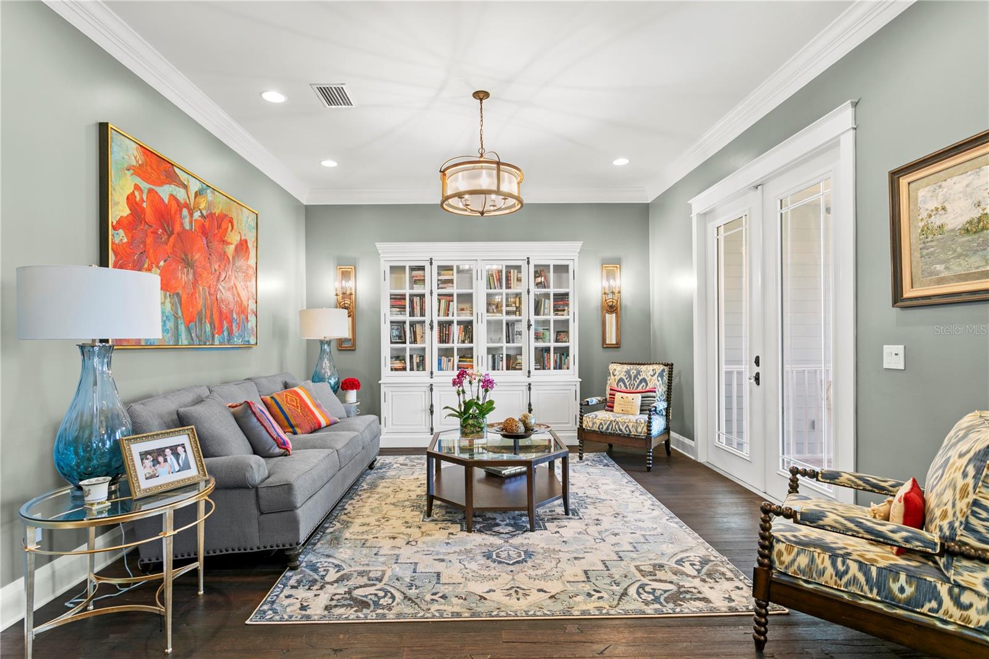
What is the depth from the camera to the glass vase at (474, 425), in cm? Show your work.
Edges: (459, 425), (486, 425)
Actual size across the line of sight ~ 20.1 cm
Size in the image = 486 - 459 = 27 px
Focal length ~ 500 px
Distance = focal length * actual size / size in the image = 500 * 20.1 / 27 = 372.2 cm
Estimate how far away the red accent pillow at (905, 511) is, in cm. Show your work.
Edges: (905, 483), (905, 552)
Actual size across the line of sight ~ 25.1 cm
Size in the image = 552 - 483 = 69 px
Distance = focal length * actual size / size in the image = 500 * 25.1 / 69 = 181.9 cm
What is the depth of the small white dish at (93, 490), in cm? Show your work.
Edges: (94, 477), (94, 508)
Actual size across the line of sight ~ 11.8 cm
Size in the image = 508 - 477 = 31 px
Distance = focal length * actual size / size in the image = 500 * 11.8 / 31 = 190.3 cm
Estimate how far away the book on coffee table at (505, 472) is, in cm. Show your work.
Edges: (483, 469), (526, 469)
Actual size across the line of sight ~ 32.1 cm
Size in the image = 526 - 483 = 43 px
Distance = focal length * actual size / size in the image = 500 * 32.1 / 43 = 373.3 cm
